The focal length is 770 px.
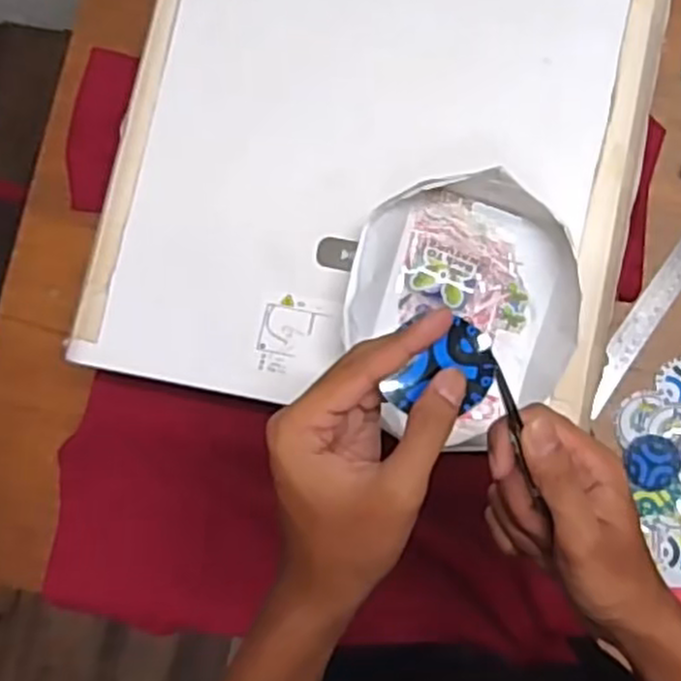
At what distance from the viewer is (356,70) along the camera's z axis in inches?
24.84

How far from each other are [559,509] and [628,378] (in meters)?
0.393

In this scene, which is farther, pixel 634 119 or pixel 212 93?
pixel 212 93

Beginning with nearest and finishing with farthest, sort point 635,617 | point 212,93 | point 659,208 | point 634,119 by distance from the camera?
point 635,617
point 634,119
point 212,93
point 659,208

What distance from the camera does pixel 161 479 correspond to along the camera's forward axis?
2.366 feet

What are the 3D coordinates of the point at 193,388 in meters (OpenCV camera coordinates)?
(-0.106, 0.037, 0.611)

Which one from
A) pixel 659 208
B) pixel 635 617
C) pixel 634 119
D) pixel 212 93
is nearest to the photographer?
pixel 635 617

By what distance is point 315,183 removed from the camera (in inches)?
24.47

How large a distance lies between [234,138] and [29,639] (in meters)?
1.310

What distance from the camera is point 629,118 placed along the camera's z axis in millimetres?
580

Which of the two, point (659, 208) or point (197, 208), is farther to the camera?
point (659, 208)

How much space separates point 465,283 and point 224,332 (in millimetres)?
187

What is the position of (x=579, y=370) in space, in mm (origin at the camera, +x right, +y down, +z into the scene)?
(183, 23, 562)

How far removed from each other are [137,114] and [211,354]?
0.206 metres

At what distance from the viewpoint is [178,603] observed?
2.383 ft

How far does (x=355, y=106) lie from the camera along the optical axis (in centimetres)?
62.8

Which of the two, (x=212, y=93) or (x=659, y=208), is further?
(x=659, y=208)

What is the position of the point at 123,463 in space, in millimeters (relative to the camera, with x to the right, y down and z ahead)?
(-187, 111, 730)

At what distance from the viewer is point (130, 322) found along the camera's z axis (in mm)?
624

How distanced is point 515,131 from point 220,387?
304 millimetres

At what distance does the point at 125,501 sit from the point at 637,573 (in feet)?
1.644

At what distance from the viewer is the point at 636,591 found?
0.363 m

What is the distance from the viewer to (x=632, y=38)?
23.08 inches
